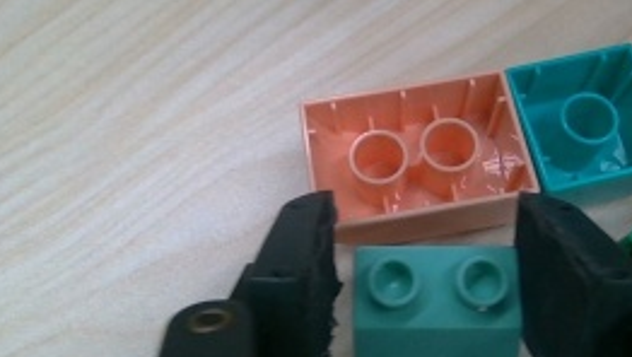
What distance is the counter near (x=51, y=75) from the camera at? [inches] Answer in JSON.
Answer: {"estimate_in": 6.5}
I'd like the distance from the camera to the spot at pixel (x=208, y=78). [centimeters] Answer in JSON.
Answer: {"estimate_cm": 15.7}
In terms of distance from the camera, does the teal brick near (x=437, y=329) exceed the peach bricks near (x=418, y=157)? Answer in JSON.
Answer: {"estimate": false}
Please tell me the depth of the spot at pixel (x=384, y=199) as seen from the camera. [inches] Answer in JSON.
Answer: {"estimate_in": 4.6}
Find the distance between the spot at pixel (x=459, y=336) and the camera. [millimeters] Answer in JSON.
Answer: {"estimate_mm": 82}
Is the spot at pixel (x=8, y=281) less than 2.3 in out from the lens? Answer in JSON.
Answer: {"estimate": false}
